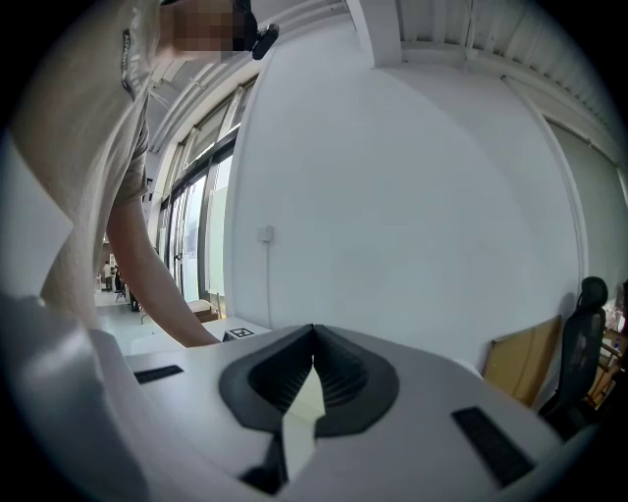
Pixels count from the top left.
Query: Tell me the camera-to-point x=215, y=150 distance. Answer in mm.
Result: 1507 mm.
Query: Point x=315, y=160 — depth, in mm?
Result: 685 mm.
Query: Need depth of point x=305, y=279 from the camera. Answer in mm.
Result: 671 mm.
